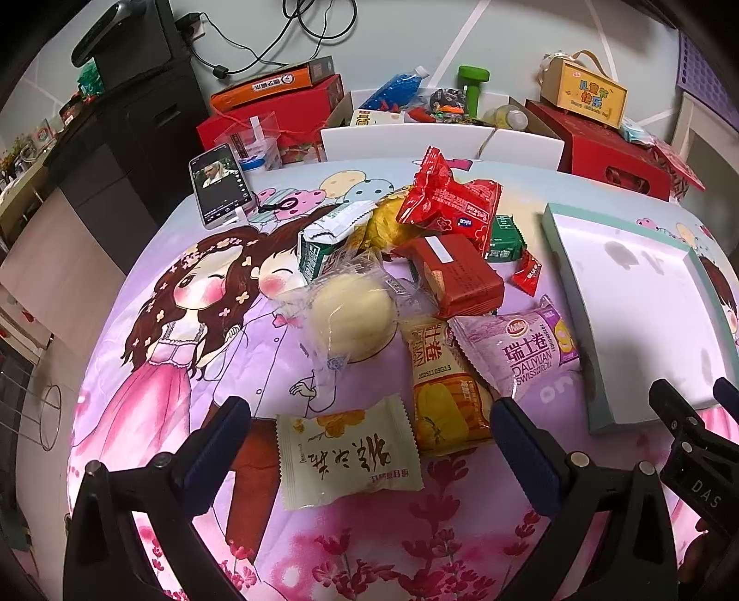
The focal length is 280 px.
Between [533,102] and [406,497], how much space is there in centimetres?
78.5

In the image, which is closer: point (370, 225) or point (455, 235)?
point (455, 235)

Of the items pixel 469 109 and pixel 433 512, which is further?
pixel 469 109

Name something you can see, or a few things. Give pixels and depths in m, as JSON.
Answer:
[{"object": "red boxy packet", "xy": [455, 275], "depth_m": 0.170}, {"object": "small red sachet", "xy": [527, 273], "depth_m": 0.211}, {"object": "phone", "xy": [220, 185], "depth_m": 0.332}, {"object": "large red bag", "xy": [446, 201], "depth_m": 0.189}, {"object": "cream packet", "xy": [349, 456], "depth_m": 0.153}, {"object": "purple swiss-roll packet", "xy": [517, 354], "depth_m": 0.143}]

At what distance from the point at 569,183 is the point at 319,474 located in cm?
47.2

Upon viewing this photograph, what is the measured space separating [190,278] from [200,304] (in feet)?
0.125

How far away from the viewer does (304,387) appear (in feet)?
0.645

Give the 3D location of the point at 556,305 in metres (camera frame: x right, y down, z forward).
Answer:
(0.164, -0.011, 0.208)

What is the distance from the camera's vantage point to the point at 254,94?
1.342ft

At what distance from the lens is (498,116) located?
1.350 feet

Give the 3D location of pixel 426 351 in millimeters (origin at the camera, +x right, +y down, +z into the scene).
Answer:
(35, 20, 169)

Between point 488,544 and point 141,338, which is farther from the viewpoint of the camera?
point 141,338

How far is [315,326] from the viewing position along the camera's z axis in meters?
0.184

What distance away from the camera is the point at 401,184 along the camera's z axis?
31.8cm

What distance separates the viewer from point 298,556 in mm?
131

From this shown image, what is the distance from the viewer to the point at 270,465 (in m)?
0.168

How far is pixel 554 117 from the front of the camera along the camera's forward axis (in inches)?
14.97

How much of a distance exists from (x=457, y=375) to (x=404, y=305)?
6.9 cm
